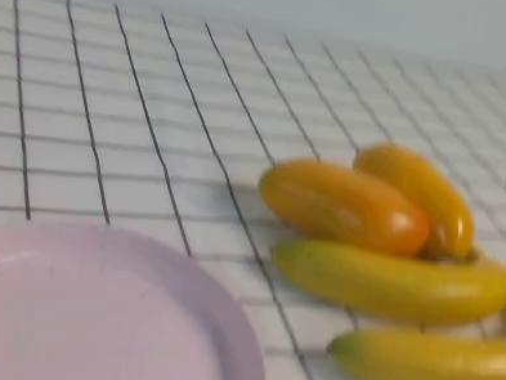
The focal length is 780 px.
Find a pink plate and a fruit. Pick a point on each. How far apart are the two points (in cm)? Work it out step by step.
Pink plate: pixel (39, 313), depth: about 41.0 cm
Fruit: pixel (334, 202), depth: about 51.3 cm
Offset across the image: about 16.7 cm
Depth offset = 51.3 - 41.0 = 10.3 cm
Straight-line distance = sqrt(offset across the image^2 + depth offset^2) = sqrt(16.7^2 + 10.3^2) = 19.6 cm
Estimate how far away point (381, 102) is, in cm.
79.6
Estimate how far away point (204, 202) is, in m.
0.54
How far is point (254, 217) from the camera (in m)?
0.55
